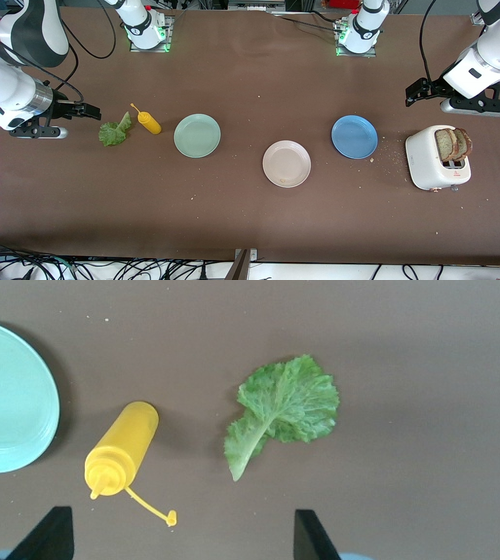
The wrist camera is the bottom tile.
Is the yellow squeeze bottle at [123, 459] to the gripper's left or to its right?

left

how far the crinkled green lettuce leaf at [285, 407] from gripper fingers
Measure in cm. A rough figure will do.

31 cm

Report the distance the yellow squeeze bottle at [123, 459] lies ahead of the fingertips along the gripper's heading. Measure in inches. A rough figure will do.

7 in

